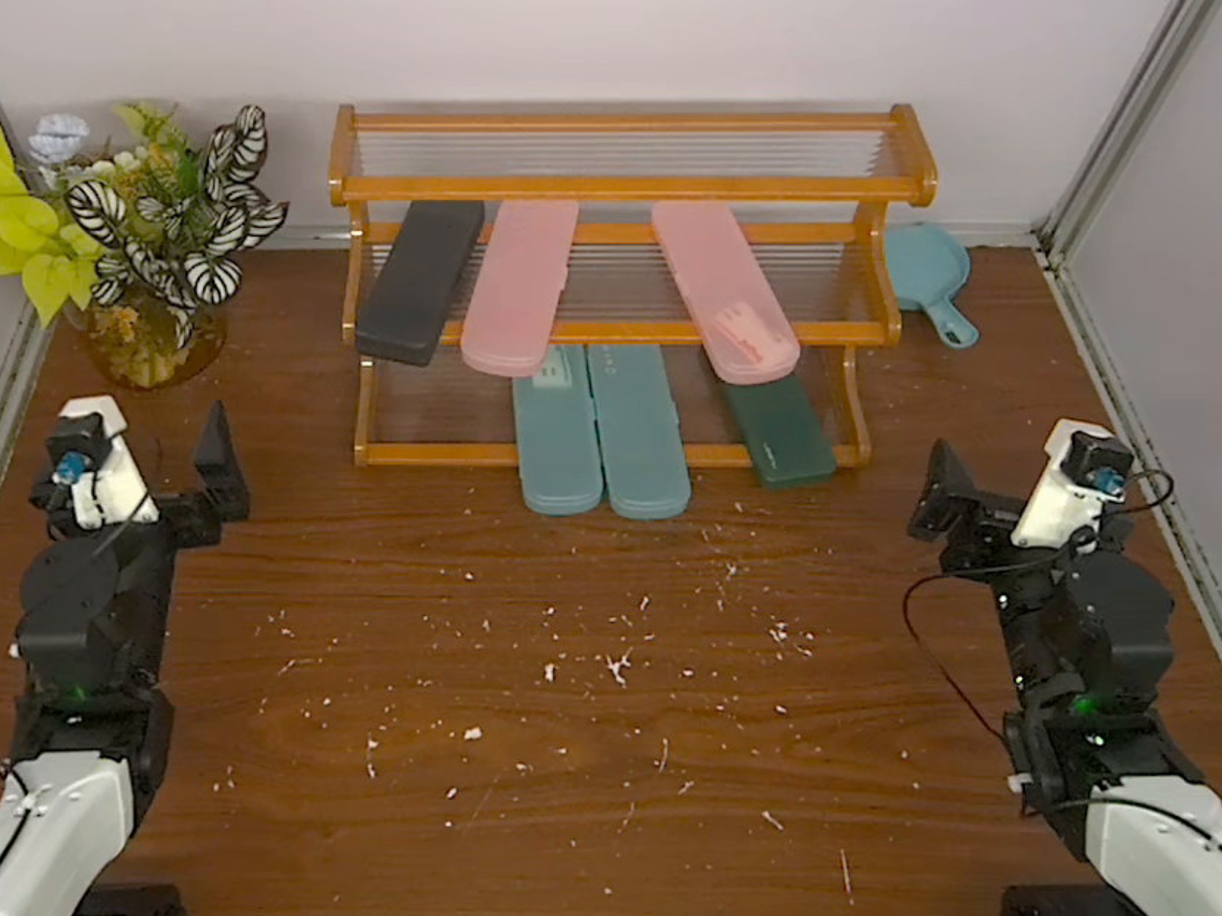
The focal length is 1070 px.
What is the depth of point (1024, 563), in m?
0.723
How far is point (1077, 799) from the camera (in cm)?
61.0
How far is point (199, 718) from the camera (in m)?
0.886
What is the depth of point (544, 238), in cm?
100.1
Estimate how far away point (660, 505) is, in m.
0.978
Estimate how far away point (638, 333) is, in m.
0.944
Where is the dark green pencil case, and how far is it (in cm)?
(790, 444), 100.6 cm
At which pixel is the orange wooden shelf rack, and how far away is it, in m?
(716, 280), 0.960 m
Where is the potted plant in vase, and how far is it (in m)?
(133, 241), 0.879 m
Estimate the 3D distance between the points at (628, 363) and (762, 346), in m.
0.186
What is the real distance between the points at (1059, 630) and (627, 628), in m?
0.377
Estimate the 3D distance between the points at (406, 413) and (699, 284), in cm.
42.9
